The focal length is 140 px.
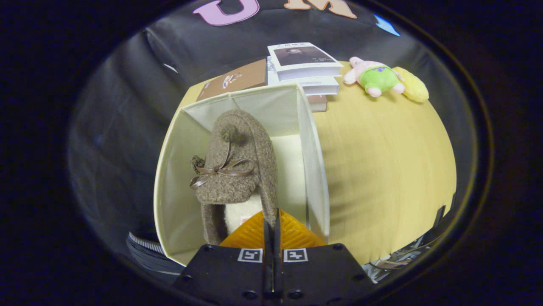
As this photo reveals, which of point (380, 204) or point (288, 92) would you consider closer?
point (288, 92)

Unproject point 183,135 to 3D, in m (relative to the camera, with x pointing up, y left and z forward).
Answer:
(0.045, 0.156, 0.196)

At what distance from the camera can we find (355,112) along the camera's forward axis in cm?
31.8

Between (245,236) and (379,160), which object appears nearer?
(245,236)

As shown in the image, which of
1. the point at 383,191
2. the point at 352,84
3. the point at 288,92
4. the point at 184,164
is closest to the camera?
the point at 288,92

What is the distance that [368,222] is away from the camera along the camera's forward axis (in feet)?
0.677

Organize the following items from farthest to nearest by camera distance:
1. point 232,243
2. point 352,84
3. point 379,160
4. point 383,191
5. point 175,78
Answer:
point 175,78 → point 352,84 → point 379,160 → point 383,191 → point 232,243

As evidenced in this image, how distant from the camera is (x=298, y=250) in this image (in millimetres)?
66

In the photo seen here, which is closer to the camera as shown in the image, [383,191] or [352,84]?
[383,191]

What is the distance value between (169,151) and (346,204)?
1.076ft

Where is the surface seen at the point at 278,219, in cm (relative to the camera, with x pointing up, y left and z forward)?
(-6.3, -0.3, 11.6)

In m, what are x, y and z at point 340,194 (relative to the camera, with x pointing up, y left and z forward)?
(-0.082, -0.127, 0.245)

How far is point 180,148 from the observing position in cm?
18.9

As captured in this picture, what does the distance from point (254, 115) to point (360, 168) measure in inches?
9.65

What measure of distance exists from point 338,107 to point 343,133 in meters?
0.100

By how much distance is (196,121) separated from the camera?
8.73 inches

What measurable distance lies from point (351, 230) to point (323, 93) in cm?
35.4

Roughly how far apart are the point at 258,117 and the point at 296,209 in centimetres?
19.9

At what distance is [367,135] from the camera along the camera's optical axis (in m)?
0.287

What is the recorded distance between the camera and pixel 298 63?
26.3 cm

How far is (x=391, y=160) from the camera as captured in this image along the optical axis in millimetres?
250

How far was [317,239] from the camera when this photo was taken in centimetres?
8.4

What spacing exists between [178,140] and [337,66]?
1.254ft
